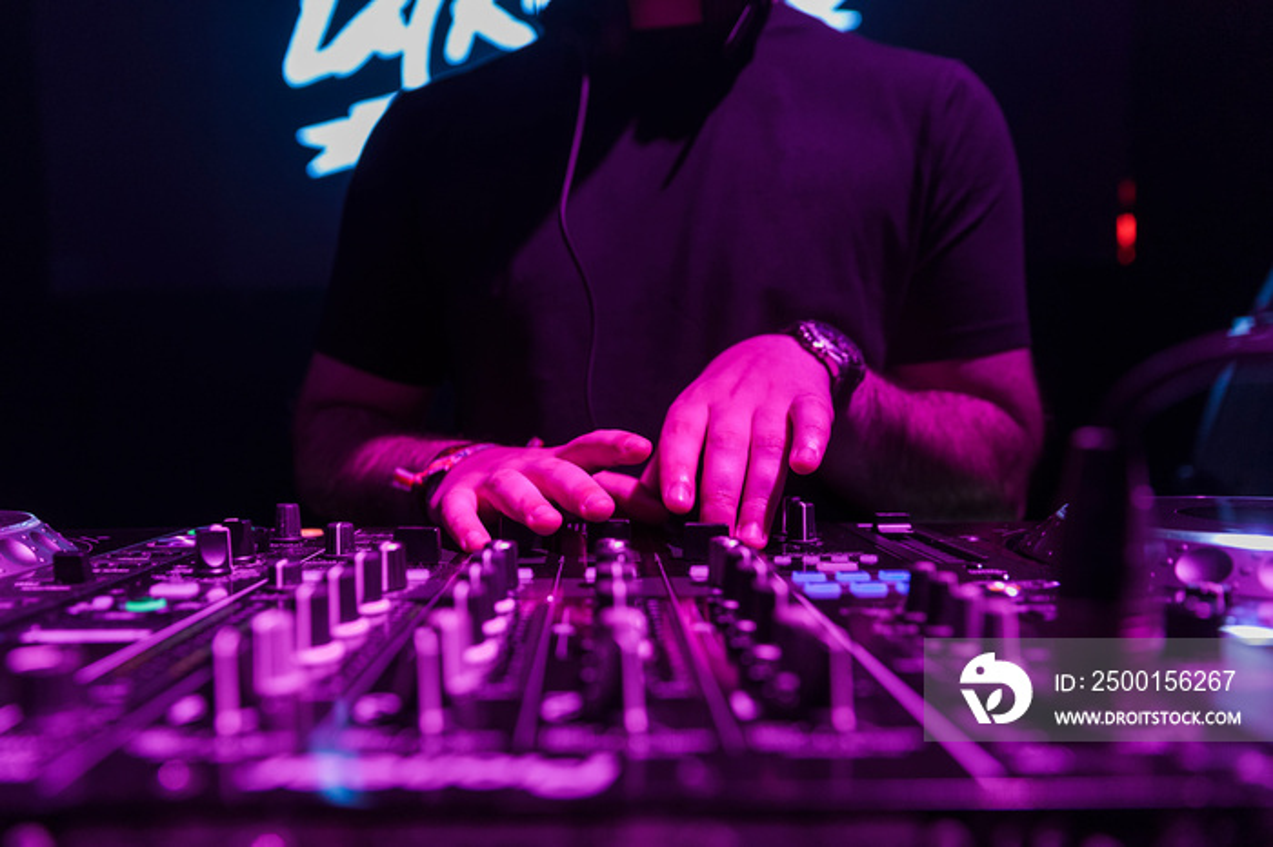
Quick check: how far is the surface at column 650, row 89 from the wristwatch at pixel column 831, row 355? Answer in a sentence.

The distance separating the surface at column 650, row 89 and the wristwatch at pixel column 831, row 355 is roughly 0.385 meters.

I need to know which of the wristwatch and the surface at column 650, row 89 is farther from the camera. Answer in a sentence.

Comparing the wristwatch with the surface at column 650, row 89, the object at greater depth is the surface at column 650, row 89.

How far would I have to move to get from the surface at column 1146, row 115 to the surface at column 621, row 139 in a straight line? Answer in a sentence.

The direct distance between the surface at column 1146, row 115 and the surface at column 621, row 139 works out to 0.528 meters.

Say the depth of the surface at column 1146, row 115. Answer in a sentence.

From the viewpoint of this photo, the surface at column 1146, row 115 is 1.108 meters away.

